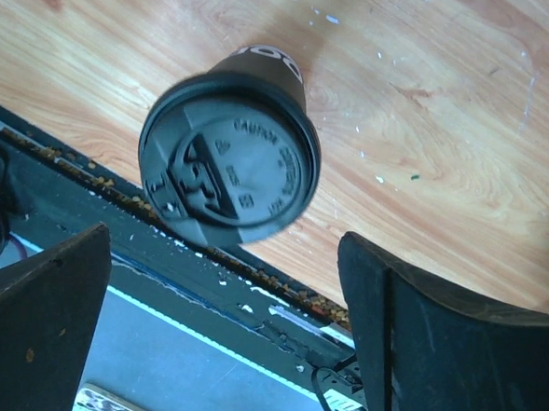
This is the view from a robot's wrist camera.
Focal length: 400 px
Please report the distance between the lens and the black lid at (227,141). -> Around 177 mm.
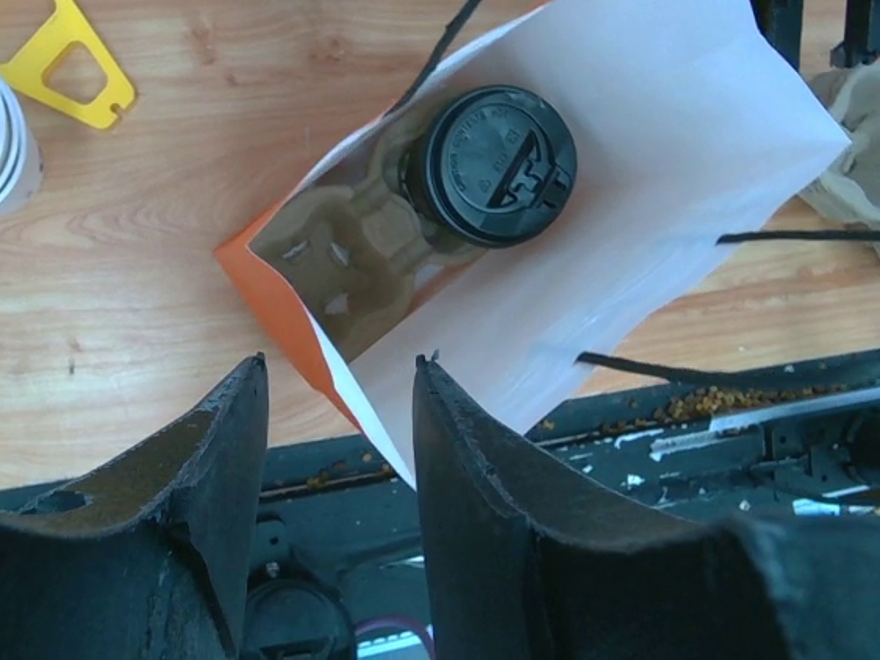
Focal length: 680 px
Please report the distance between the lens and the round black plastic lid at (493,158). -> Around 368 mm.
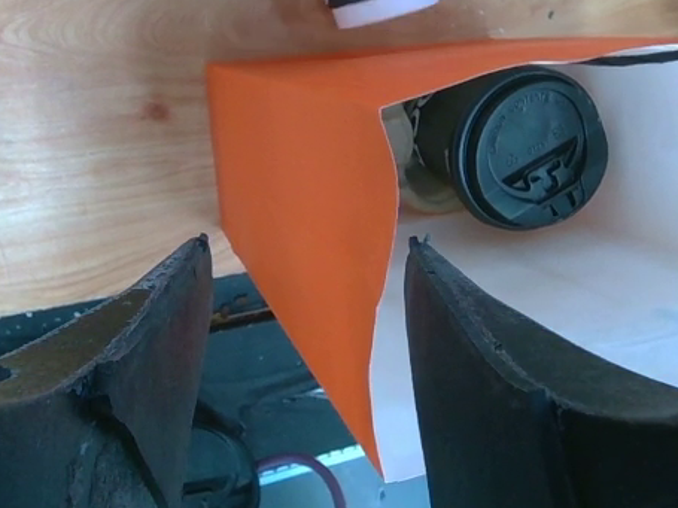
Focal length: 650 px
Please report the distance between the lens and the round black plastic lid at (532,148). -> Around 340 mm.
